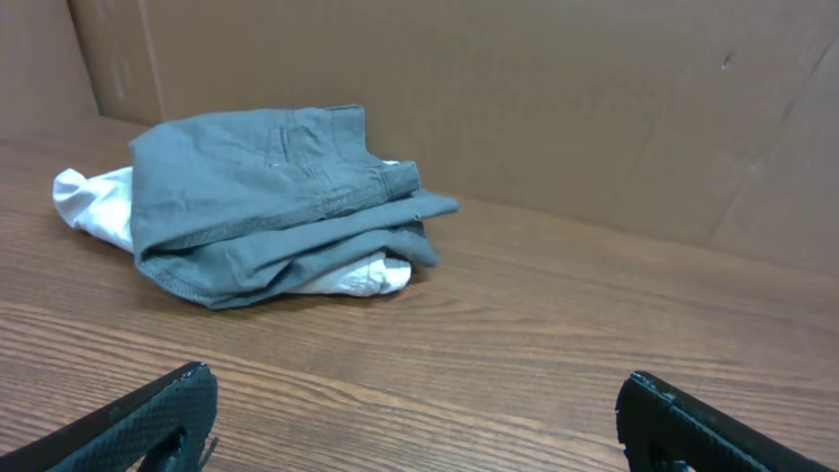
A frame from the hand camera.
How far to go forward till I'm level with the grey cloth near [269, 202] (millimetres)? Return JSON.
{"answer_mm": 269}
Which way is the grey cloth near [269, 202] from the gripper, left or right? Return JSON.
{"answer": "left"}
